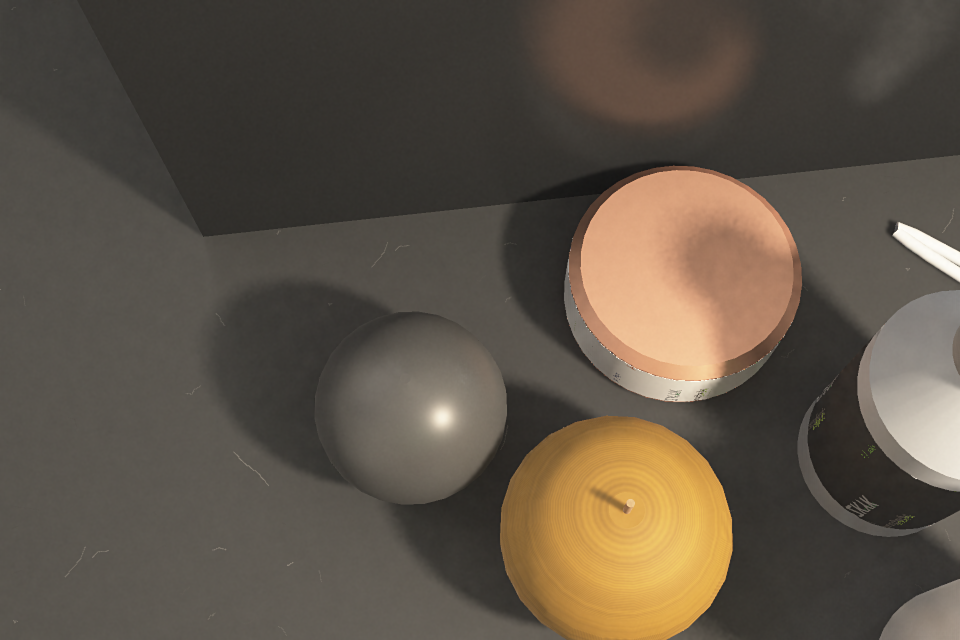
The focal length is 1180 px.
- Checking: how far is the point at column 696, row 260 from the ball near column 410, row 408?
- 123 mm
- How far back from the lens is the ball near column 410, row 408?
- 378 mm
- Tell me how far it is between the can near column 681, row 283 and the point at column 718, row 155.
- 63 mm
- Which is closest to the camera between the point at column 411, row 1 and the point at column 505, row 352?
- The point at column 411, row 1
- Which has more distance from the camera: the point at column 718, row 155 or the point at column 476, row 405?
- The point at column 718, row 155
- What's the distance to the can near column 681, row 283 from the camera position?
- 425 mm
